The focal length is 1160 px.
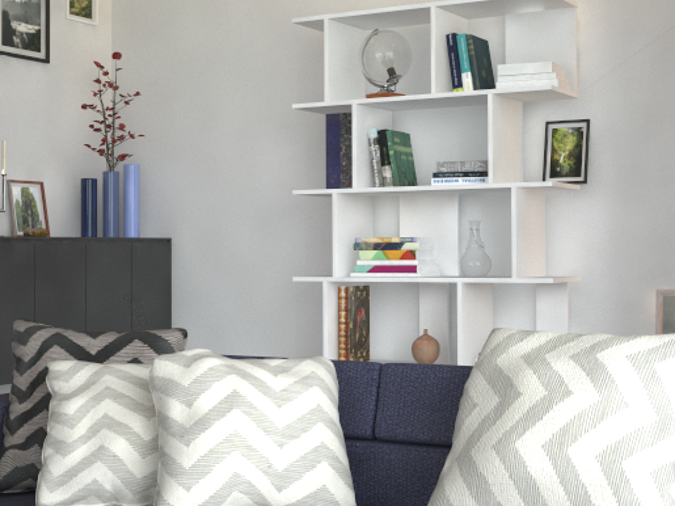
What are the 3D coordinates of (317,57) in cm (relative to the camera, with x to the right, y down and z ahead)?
(-9, -87, 513)

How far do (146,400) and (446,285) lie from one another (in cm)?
239

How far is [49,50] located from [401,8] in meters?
1.78

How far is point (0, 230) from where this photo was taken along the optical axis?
5184mm

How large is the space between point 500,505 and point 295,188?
3.28m

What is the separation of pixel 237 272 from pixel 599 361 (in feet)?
11.1

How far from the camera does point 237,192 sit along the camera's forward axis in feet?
17.6

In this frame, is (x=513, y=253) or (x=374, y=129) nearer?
(x=513, y=253)

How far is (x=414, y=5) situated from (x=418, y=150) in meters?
0.64

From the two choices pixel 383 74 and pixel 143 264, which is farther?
pixel 143 264

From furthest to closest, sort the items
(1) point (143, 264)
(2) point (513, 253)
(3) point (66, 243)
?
(1) point (143, 264), (3) point (66, 243), (2) point (513, 253)

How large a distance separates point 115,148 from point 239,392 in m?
3.57

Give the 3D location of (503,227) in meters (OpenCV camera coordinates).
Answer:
(0.68, -0.10, 4.66)

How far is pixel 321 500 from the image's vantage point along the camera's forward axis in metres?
2.33

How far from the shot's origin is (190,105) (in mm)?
5504

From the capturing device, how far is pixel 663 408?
201 cm

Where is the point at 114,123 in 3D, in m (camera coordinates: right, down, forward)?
(-1.05, -0.61, 5.56)

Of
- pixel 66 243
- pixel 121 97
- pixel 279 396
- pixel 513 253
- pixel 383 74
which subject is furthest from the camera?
pixel 121 97

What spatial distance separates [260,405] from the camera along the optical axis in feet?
7.79

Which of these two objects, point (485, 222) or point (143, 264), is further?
point (143, 264)

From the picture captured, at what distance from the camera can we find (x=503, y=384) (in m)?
2.17

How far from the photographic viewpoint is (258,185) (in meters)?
5.30

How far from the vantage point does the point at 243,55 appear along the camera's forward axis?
5.34m
